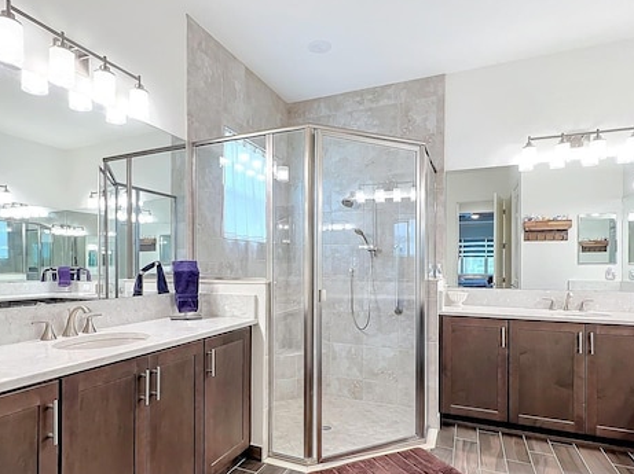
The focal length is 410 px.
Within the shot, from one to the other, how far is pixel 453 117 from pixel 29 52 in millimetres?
3065

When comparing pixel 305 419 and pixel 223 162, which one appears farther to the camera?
pixel 223 162

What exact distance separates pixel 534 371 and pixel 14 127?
10.9 ft

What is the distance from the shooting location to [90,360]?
52.8 inches

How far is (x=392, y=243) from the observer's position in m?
3.35

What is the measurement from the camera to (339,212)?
3.07 m

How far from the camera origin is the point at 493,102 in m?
3.56

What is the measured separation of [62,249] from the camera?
193 cm

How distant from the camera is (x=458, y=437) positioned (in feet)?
9.29

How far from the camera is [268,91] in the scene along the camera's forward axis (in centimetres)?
396

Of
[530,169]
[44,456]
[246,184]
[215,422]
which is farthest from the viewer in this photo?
[530,169]

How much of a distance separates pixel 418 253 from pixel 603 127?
1.71 meters

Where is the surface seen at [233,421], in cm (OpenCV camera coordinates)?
(-48, 105, 223)

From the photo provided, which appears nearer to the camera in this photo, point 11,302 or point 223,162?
point 11,302

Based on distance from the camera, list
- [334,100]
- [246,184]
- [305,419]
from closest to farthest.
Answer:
1. [305,419]
2. [246,184]
3. [334,100]

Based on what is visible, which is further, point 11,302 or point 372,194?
point 372,194

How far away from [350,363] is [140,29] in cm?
286

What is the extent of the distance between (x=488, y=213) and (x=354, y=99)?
5.48 feet

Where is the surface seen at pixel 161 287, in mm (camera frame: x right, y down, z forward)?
(-980, 325, 2507)

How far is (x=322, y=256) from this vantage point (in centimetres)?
259

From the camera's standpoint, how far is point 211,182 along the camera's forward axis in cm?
289

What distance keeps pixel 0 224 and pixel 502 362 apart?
3.09 m

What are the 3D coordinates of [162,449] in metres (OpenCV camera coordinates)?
(-0.67, 0.92, 1.67)
